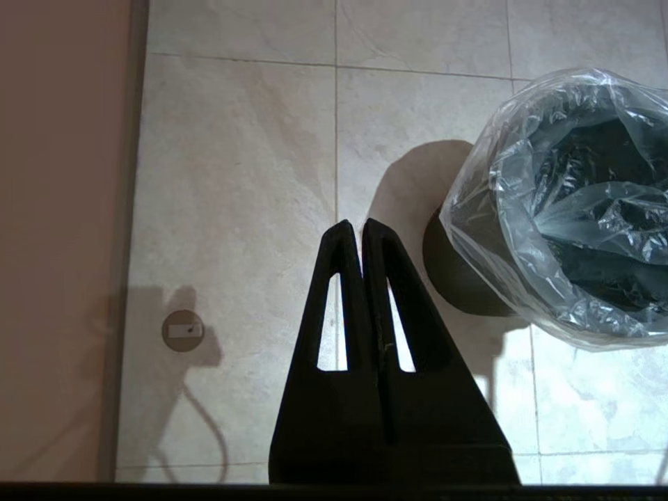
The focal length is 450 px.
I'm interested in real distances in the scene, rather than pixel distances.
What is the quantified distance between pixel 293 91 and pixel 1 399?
560mm

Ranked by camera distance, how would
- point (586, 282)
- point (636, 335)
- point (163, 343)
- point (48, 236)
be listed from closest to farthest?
point (636, 335), point (48, 236), point (586, 282), point (163, 343)

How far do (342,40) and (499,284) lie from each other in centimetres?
51.4

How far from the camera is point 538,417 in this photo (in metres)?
0.686

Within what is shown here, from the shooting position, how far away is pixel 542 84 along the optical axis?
1.440 ft

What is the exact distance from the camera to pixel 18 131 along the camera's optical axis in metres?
0.436

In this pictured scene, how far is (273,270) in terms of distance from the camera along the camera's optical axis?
2.186 ft

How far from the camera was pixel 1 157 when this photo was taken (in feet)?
1.362

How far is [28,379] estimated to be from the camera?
1.415 ft

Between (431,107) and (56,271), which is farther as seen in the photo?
(431,107)

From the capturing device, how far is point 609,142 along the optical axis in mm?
497

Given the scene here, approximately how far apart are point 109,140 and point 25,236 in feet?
0.596

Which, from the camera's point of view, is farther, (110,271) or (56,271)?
(110,271)

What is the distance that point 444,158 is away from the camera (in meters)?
0.738

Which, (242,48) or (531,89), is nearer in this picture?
(531,89)

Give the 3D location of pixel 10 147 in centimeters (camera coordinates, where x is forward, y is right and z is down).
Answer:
(42.6, -31.4, -10.0)

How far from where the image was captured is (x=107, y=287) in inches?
21.79

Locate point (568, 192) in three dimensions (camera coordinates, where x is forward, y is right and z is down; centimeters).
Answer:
(53.6, 27.1, -6.7)

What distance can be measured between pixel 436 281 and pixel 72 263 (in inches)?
18.95

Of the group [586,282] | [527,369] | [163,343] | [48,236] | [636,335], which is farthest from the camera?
[527,369]

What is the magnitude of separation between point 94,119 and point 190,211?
0.583 ft

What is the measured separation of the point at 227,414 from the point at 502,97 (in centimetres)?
66.6

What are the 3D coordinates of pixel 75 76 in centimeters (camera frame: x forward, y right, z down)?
(51.2, -30.0, -20.1)
